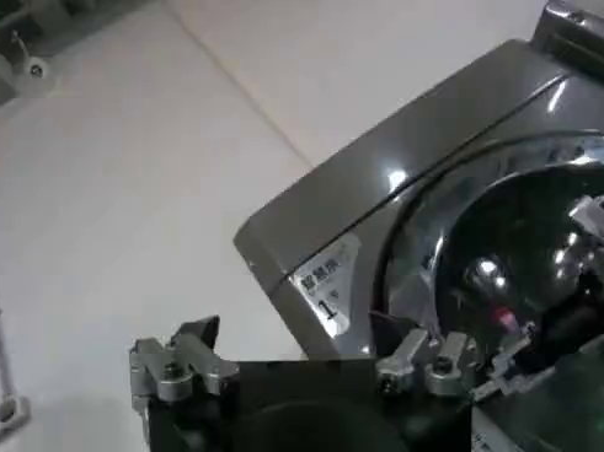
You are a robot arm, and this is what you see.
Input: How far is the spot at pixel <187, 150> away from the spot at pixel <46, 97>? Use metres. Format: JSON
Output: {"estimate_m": 1.078}
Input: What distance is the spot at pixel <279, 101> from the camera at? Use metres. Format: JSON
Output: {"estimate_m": 1.854}
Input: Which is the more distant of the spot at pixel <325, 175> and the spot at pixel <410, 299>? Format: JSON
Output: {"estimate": "spot at pixel <325, 175>"}
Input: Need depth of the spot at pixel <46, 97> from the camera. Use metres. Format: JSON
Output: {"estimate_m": 2.211}
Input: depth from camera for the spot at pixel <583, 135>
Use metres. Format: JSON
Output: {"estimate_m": 0.655}
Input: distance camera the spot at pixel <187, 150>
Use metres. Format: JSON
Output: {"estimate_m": 1.816}
